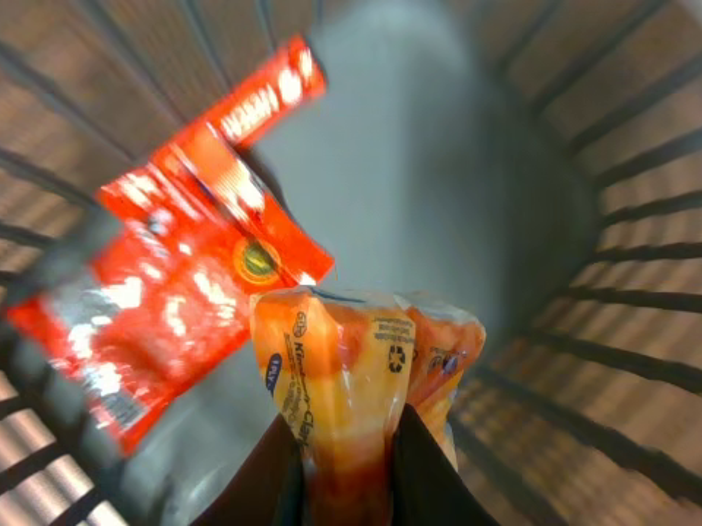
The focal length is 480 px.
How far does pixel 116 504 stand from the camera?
27.1 centimetres

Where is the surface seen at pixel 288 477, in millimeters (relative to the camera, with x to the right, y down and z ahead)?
(-9, 32, 70)

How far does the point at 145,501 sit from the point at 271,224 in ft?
0.61

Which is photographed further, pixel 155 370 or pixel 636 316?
pixel 155 370

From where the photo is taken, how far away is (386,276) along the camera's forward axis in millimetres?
302

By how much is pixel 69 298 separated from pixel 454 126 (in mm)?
256

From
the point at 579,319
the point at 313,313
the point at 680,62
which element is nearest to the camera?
the point at 313,313

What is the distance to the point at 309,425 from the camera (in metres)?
0.07

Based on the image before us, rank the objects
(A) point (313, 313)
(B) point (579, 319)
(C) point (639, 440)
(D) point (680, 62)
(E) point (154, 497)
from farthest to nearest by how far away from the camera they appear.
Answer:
(E) point (154, 497) → (B) point (579, 319) → (D) point (680, 62) → (C) point (639, 440) → (A) point (313, 313)

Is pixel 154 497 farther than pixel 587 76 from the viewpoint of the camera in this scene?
Yes

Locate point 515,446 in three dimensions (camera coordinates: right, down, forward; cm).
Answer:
(7.3, 8.1, 21.1)

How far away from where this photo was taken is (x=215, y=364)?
0.928 ft

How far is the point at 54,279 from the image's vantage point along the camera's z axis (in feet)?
0.93

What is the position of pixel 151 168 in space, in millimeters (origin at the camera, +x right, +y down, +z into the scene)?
(-118, -56, 278)

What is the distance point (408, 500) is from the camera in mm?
61

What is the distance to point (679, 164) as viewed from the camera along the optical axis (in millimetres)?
248

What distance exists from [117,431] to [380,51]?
0.28 meters

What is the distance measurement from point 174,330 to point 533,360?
7.87 inches

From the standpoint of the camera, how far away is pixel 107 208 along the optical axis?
28.5 cm

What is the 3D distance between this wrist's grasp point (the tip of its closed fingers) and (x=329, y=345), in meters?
0.03

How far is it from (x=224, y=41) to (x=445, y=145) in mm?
148

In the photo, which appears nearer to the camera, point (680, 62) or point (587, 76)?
point (680, 62)

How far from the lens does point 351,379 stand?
0.241ft

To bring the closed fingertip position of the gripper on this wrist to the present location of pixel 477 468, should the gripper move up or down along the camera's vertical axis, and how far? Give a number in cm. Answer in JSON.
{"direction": "down", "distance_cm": 6.0}

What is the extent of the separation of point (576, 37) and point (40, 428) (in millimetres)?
368

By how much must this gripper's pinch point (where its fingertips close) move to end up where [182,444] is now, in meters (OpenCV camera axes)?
(-0.101, 0.078, 0.194)

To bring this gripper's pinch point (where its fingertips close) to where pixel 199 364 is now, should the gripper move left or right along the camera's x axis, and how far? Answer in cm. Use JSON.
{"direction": "left", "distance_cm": 8.5}
